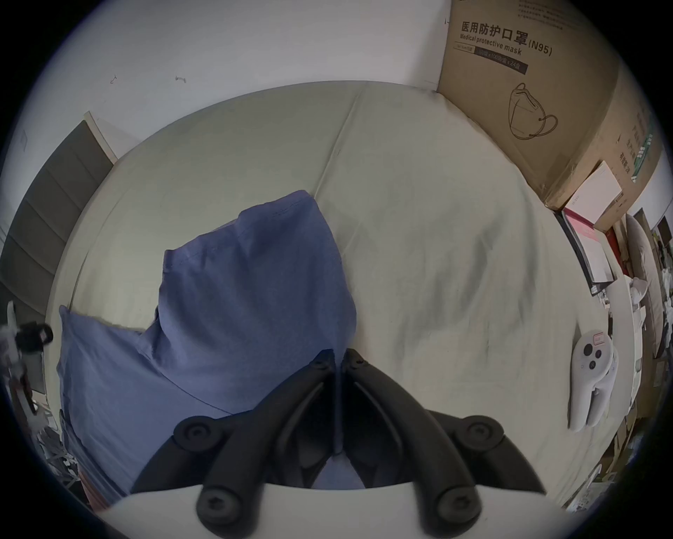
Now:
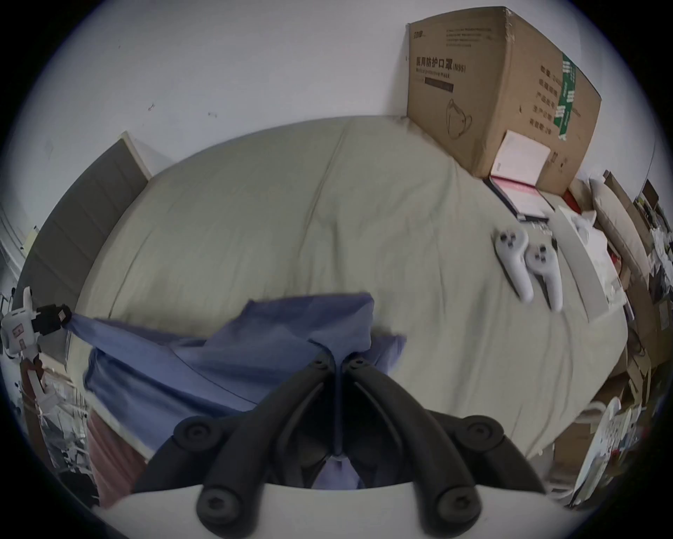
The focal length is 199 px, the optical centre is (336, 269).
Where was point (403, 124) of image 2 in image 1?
[438, 100]
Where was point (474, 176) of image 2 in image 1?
[546, 205]
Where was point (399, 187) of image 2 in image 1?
[468, 225]
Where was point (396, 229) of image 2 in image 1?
[469, 352]
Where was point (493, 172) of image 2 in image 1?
[568, 204]
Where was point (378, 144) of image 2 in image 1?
[414, 123]
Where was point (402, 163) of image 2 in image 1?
[460, 167]
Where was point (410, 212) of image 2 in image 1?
[493, 298]
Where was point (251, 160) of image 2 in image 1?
[209, 140]
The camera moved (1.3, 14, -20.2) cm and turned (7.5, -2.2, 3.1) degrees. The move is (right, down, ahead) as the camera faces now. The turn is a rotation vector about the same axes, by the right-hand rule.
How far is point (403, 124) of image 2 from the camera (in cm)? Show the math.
In image 1: (438, 100)
Lens distortion: too large to triangulate
Depth ≈ 64.2 cm
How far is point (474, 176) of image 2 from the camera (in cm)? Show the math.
In image 1: (546, 205)
Lens distortion: too large to triangulate
Depth ≈ 41.1 cm
